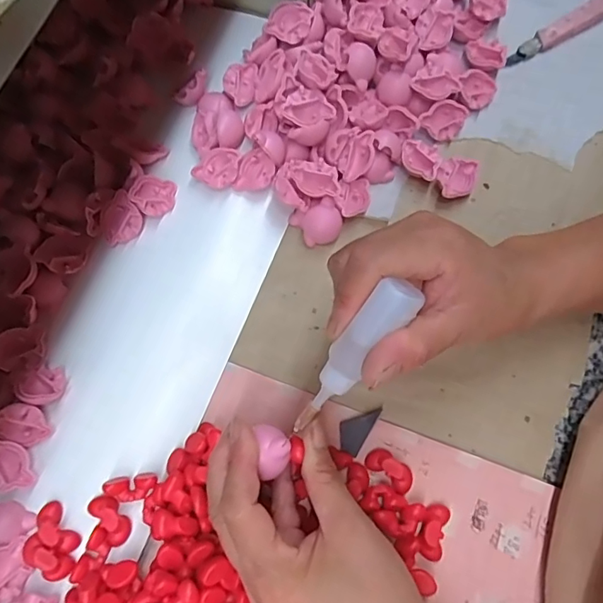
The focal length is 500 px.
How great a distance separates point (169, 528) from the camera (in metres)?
0.29

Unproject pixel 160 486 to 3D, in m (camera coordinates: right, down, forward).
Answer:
(-0.087, 0.114, 0.308)

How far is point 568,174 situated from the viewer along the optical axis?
376 millimetres

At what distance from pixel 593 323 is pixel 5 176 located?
42.3 cm

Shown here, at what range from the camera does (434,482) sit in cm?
31.6

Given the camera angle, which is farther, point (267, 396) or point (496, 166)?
point (496, 166)

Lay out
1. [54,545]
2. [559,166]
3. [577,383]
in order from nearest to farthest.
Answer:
[54,545] → [577,383] → [559,166]

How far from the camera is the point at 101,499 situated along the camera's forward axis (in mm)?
308

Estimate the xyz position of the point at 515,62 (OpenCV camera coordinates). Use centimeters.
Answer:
(17.5, -19.6, 41.0)

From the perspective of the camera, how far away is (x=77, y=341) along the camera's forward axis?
342mm

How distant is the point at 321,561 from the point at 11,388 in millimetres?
221

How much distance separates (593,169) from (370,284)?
25.9 centimetres

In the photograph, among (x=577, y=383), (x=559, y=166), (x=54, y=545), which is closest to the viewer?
(x=54, y=545)

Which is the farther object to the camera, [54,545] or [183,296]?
[183,296]

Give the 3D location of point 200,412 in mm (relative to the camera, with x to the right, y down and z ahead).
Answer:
(-67, 74, 333)

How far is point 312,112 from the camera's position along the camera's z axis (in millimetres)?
364

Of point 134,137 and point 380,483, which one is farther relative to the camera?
point 134,137

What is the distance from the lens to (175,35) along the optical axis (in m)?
0.39

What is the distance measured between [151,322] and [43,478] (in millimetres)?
118

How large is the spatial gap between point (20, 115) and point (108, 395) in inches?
9.09

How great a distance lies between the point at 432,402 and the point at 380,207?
0.481ft

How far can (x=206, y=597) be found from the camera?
0.28 meters

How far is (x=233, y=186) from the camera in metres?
0.38
